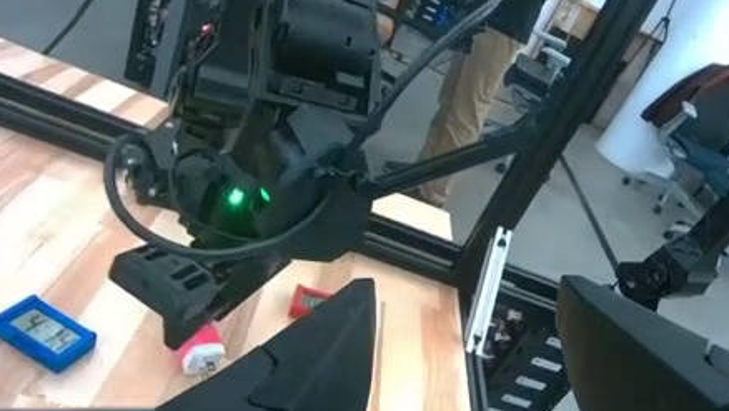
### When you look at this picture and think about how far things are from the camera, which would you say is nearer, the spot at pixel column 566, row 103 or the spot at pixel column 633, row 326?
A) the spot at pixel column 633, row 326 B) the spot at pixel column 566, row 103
A) the spot at pixel column 633, row 326

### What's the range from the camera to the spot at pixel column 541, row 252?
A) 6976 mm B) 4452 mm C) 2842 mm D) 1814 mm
C) 2842 mm

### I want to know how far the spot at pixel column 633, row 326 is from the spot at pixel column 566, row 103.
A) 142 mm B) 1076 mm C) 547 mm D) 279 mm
C) 547 mm

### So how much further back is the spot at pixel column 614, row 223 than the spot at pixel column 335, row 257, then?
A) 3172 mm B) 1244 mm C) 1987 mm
A) 3172 mm

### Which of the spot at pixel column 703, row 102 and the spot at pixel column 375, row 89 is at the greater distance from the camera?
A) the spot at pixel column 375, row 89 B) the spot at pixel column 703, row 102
B) the spot at pixel column 703, row 102

